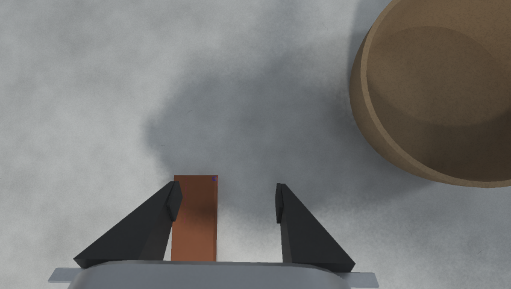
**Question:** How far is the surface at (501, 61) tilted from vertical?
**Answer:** About 25 deg

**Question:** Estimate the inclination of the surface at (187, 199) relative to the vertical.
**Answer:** About 90 deg

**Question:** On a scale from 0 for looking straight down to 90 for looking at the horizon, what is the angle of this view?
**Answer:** About 7 deg

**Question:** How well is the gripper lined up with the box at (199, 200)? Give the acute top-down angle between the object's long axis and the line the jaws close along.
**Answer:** About 89 deg

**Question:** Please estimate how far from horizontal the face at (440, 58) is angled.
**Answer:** About 0 deg

